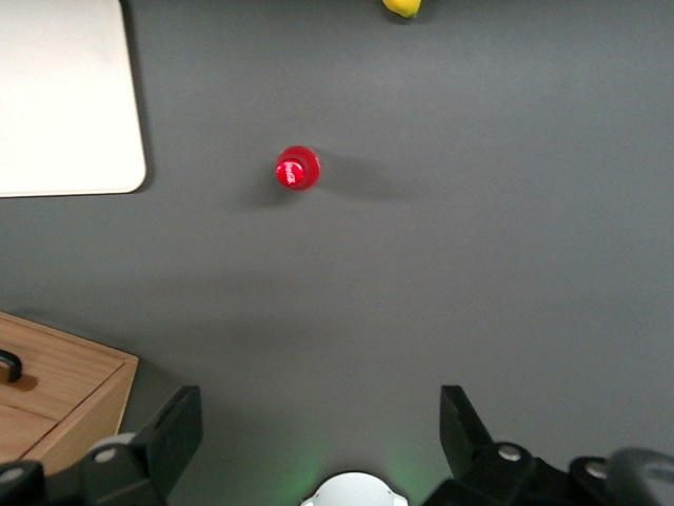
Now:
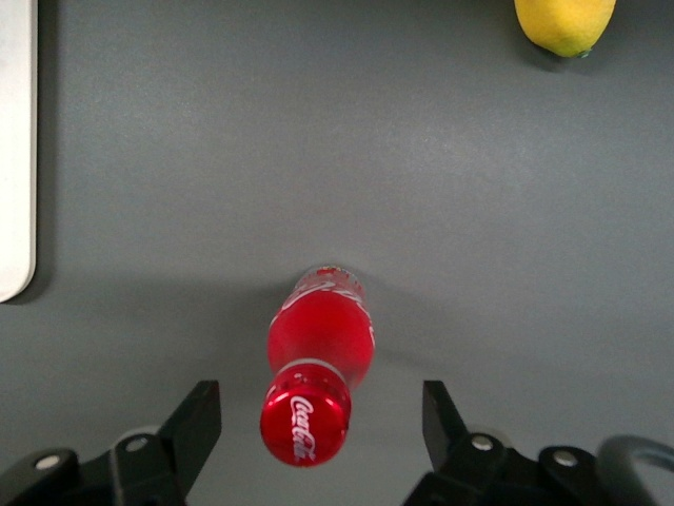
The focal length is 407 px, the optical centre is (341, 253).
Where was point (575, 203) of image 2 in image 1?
[426, 97]
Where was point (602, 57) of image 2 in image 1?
[431, 12]
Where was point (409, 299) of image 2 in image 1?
[344, 161]
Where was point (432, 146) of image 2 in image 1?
[345, 75]
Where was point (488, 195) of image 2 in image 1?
[379, 98]
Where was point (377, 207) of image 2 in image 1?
[321, 112]
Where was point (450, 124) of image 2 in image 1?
[353, 62]
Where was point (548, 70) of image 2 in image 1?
[402, 23]
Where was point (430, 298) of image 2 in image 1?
[355, 159]
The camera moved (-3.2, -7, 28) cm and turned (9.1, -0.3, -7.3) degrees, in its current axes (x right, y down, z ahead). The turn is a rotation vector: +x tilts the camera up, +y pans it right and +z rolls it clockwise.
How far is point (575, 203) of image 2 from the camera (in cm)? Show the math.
Match in image 1: (426, 97)
Lens distortion: small
Corrected for the turn = (426, 97) rotated by (-9.1, 0.3, 7.3) degrees = (439, 179)
Disparity in x = 439 - 575 = -136 px
Pixels from centre = 439 - 341 = 98 px
Depth = (focal length * move right - pixels from centre * move ahead) / disparity = (407 * (-3.2) - 98 * 28) / (-136) = (-1302.4 - 2744) / (-136) = -4046.4 / (-136) = 29.8 cm
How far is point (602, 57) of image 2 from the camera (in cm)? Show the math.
Match in image 1: (431, 12)
Lens distortion: small
Corrected for the turn = (431, 12) rotated by (-9.1, 0.3, 7.3) degrees = (450, 104)
Disparity in x = 450 - 602 = -152 px
Pixels from centre = 450 - 341 = 109 px
Depth = (focal length * move right - pixels from centre * move ahead) / disparity = (407 * (-3.2) - 109 * 28) / (-152) = (-1302.4 - 3052) / (-152) = -4354.4 / (-152) = 28.6 cm
